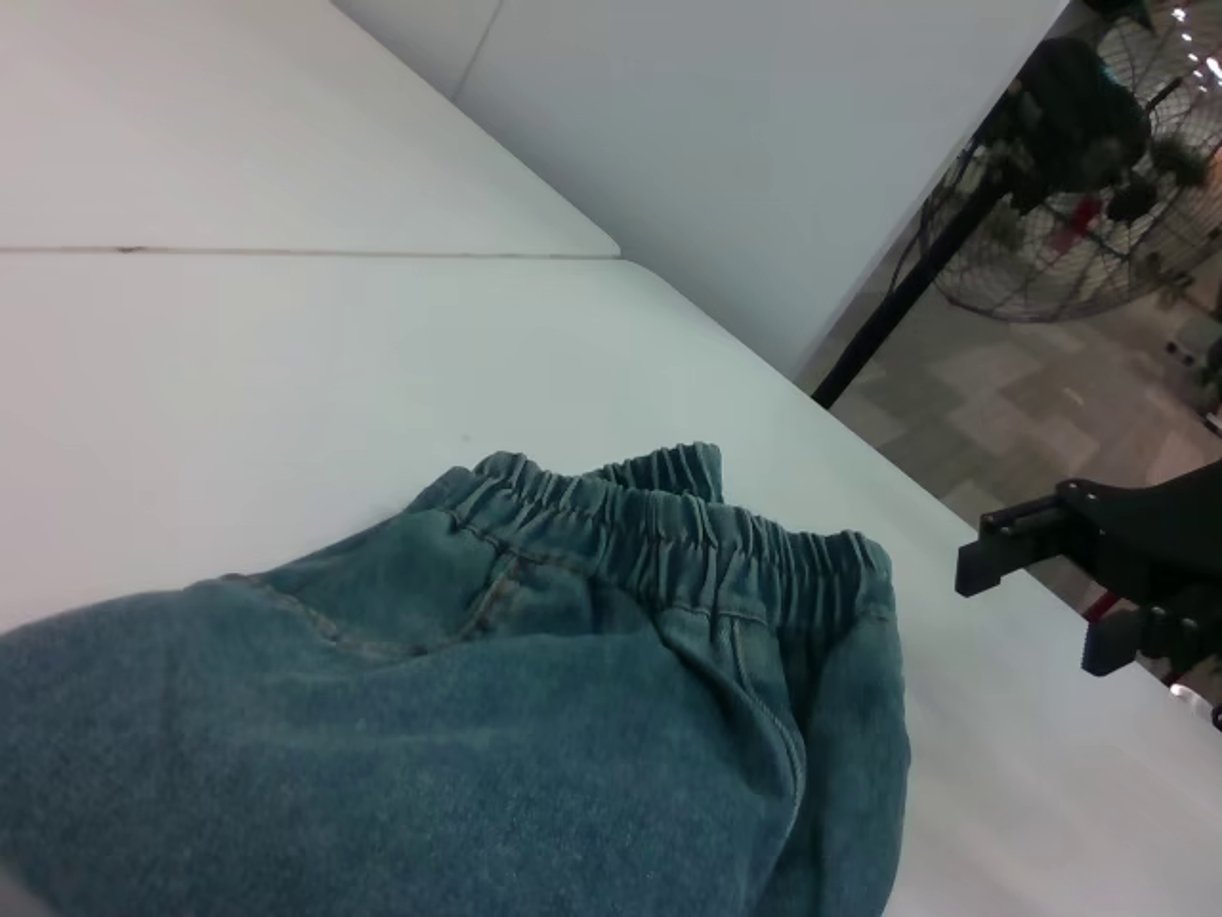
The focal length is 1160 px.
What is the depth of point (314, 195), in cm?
66.0
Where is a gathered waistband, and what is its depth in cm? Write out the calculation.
Pixel: (638, 524)
Endpoints: (442, 478), (888, 565)
Size in pixels = √((888 - 442)² + (565 - 478)²) = 454 px
Physical size ≈ 16.9 cm
Depth = focal length · physical size / size in pixels = 1160 · 16.9 / 454 = 43.2 cm
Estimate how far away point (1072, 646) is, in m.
0.74
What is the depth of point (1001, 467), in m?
3.01
